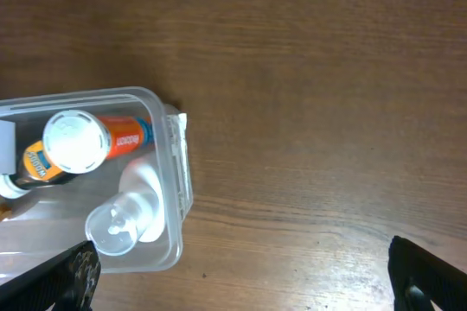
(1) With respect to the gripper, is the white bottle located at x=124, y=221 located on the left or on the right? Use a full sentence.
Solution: The white bottle located at x=124, y=221 is positioned to the gripper's left.
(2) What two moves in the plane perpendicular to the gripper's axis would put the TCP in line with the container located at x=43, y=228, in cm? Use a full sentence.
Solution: Aligning the claw with the container located at x=43, y=228 in gripper coordinates takes 21.8cm left and 13.9cm down.
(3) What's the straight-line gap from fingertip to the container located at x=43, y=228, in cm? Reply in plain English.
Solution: Straight-line range from the fingertips to the container located at x=43, y=228: 31.6cm.
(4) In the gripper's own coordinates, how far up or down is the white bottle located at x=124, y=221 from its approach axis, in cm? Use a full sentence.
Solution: In the gripper frame, the vertical correction needed to align with the white bottle located at x=124, y=221 is 3.2cm down.
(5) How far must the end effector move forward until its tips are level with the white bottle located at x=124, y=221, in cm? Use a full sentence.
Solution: Along the tool axis, the white bottle located at x=124, y=221 sits beyond the tool tip by 6.0cm.
